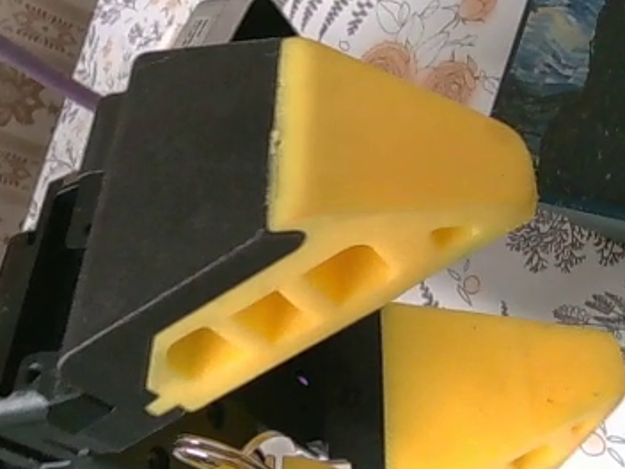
1. Please report the distance between the lens and point (512, 363). I need it in cm. No need to be exact. Number only.
17
2. the depth at point (174, 413) in cm? No need to be exact. Number only.
11
3. the depth at point (94, 194) in cm? No need to be exact. Number only.
12
4. Does point (499, 29) lie beyond 69 cm of the camera? True or false?
false
5. Guess how far point (490, 459) is from the lens. I need it in cm. No need to be exact. Number only.
16
6. is point (228, 421) further away than 30 cm from cam
True or false?
false
7. What's the range from the camera to point (617, 242) in cm? No need to be exact. Number only.
25
8. distance point (617, 242) and point (94, 194)
I need it in cm. No need to be exact. Number only.
19
